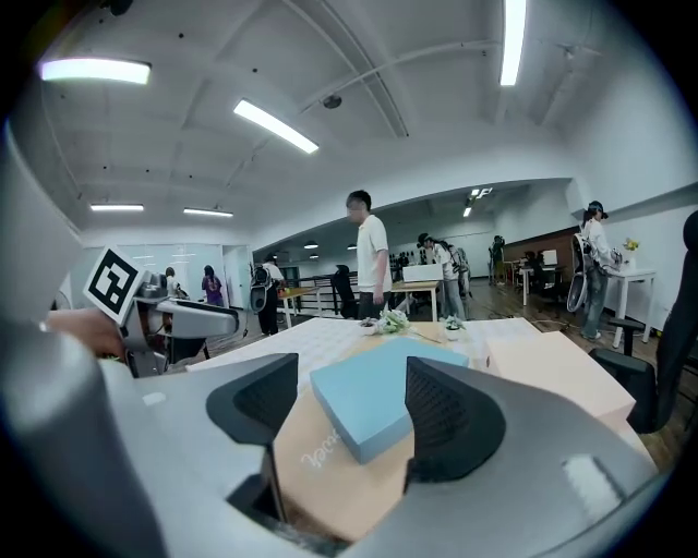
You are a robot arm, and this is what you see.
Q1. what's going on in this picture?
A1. A gripper with dark fingertips is positioned over items on a table, while people stand and work at other tables in a bright, open indoor space.

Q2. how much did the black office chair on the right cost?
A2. Can't tell the price from the photo.

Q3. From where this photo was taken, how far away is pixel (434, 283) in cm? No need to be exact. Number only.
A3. 210

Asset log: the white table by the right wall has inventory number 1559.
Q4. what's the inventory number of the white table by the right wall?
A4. 1559

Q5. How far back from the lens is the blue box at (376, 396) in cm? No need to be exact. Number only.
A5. 26

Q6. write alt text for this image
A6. Fisheye view from a gripper over a table in a large white room with several people in the background.

